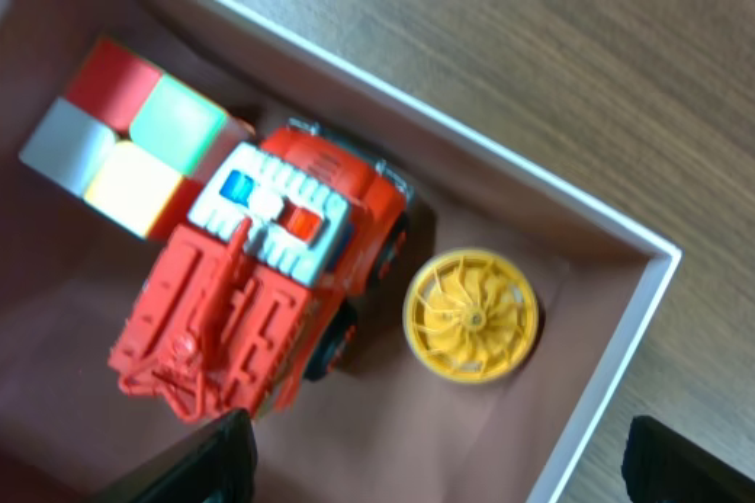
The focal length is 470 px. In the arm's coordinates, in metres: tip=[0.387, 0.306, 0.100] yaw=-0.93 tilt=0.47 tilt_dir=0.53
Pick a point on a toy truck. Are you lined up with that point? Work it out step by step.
Toy truck: pixel (241, 327)
Going straight down, the gripper lands at: (436, 360)
Error right in the picture ≈ -0.053 m
Error up in the picture ≈ 0.017 m
Picture right, in the arm's axes = (cos(yaw), sin(yaw)) = (cos(-0.93), sin(-0.93)) = (0.598, -0.802)
Picture up, in the arm's axes = (-sin(yaw), cos(yaw)) = (0.802, 0.598)
Move = error right · picture right + error up · picture up = -0.053 · (0.598, -0.802) + 0.017 · (0.802, 0.598) = (-0.018, 0.053) m
Goal = tip + move = (0.387, 0.306) + (-0.018, 0.053) = (0.369, 0.359) m
Length of the move = √((-0.018)² + 0.053²) = 0.056 m
Lined up (within 0.02 m)? 0.056 ≥ 0.02, so no
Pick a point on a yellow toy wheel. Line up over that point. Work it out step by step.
Yellow toy wheel: pixel (471, 300)
Going straight down, the gripper lands at: (436, 360)
Error right in the picture ≈ 0.013 m
Error up in the picture ≈ 0.023 m
Picture right, in the arm's axes = (cos(yaw), sin(yaw)) = (cos(-0.93), sin(-0.93)) = (0.598, -0.802)
Picture up, in the arm's axes = (-sin(yaw), cos(yaw)) = (0.802, 0.598)
Move = error right · picture right + error up · picture up = 0.013 · (0.598, -0.802) + 0.023 · (0.802, 0.598) = (0.026, 0.003) m
Goal = tip + move = (0.387, 0.306) + (0.026, 0.003) = (0.413, 0.309) m
Length of the move = √(0.026² + 0.003²) = 0.026 m
Lined up to begin with (within 0.02 m)? 0.026 ≥ 0.02, so no
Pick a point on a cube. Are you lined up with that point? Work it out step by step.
Cube: pixel (70, 144)
Going straight down, the gripper lands at: (436, 360)
Error right in the picture ≈ -0.117 m
Error up in the picture ≈ 0.072 m
Picture right, in the arm's axes = (cos(yaw), sin(yaw)) = (cos(-0.93), sin(-0.93)) = (0.598, -0.802)
Picture up, in the arm's axes = (-sin(yaw), cos(yaw)) = (0.802, 0.598)
Move = error right · picture right + error up · picture up = -0.117 · (0.598, -0.802) + 0.072 · (0.802, 0.598) = (-0.012, 0.137) m
Goal = tip + move = (0.387, 0.306) + (-0.012, 0.137) = (0.375, 0.443) m
Length of the move = √((-0.012)² + 0.137²) = 0.138 m
Lined up (within 0.02 m)? 0.138 ≥ 0.02, so no
